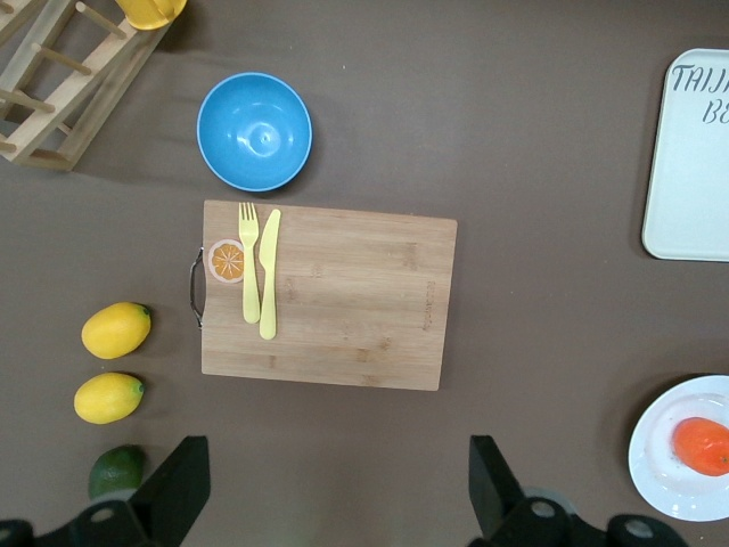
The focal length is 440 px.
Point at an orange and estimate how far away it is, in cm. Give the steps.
Pixel: (703, 446)
Edge pixels: (699, 417), (699, 472)
Size in pixels = 472 - 417 = 55 px
Real size: about 7.4 cm
Distance from the camera = focal length * real size / size in pixels = 440 * 7.4 / 55 = 59.2 cm
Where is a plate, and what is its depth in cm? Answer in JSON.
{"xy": [666, 480], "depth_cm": 64.5}
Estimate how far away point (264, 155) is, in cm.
55.8
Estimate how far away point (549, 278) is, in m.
0.606
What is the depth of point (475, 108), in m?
0.568
